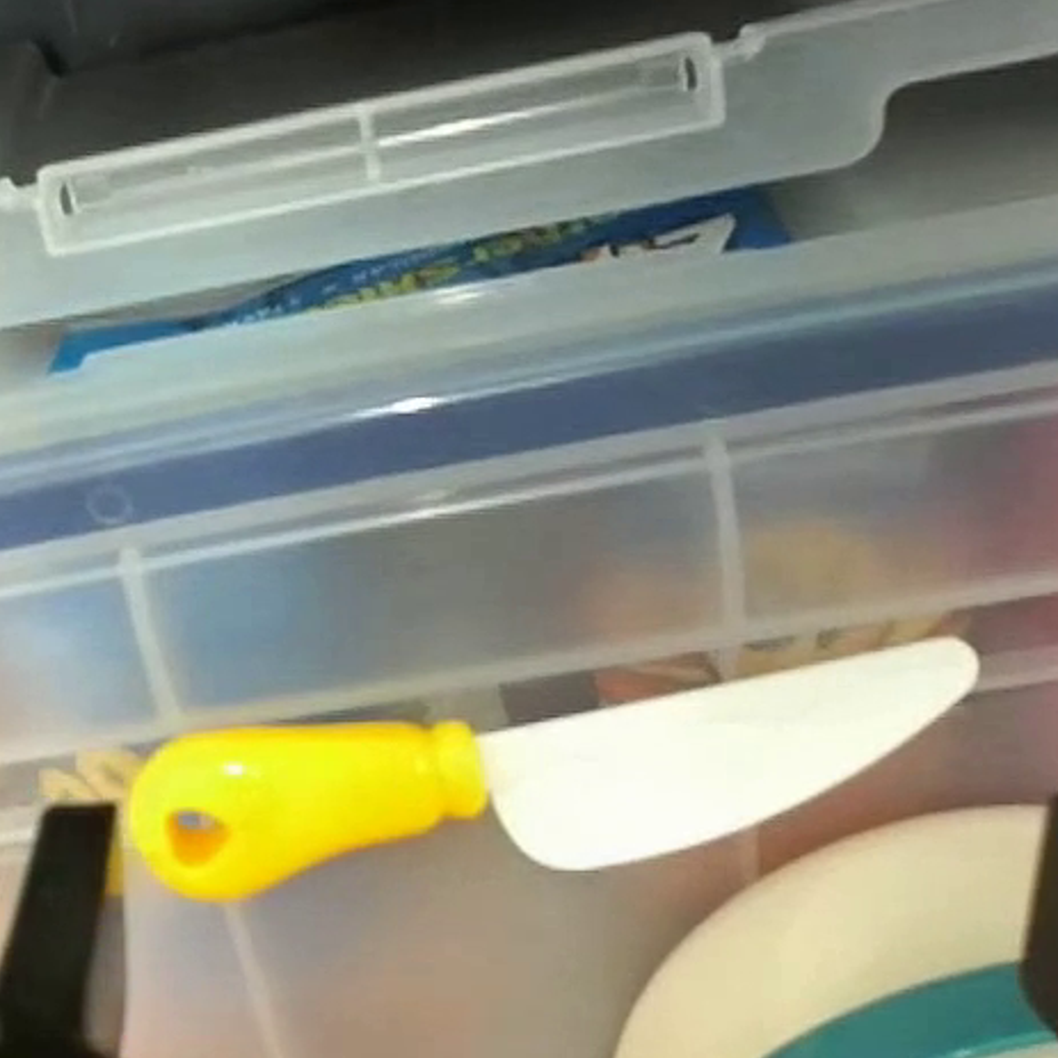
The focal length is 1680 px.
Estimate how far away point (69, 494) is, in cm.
24.7
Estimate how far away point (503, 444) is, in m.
0.241
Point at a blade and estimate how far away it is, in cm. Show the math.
Pixel: (627, 782)
Edge pixels: (496, 811), (941, 715)
Size in the image = √((941 − 496)² + (811 − 715)²) = 455 px
Real size ≈ 6.9 cm
Distance from the camera = focal length × real size / size in the image = 1680 × 6.9 / 455 = 25.5 cm
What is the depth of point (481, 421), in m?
0.239
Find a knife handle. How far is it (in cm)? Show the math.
Pixel: (261, 798)
Edge pixels: (296, 727), (315, 865)
Size in the image = √((315 − 296)² + (865 − 727)²) = 139 px
Real size ≈ 2.2 cm
Distance from the camera = focal length × real size / size in the image = 1680 × 2.2 / 139 = 26.6 cm
